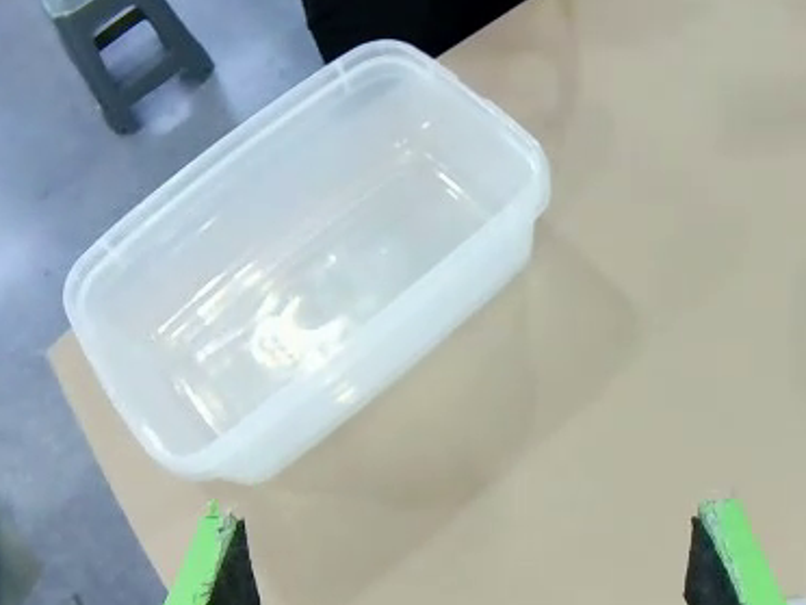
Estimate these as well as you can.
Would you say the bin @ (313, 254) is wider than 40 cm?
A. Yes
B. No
B.
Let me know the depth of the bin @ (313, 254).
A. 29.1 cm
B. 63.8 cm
B.
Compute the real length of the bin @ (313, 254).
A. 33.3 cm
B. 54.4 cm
A.
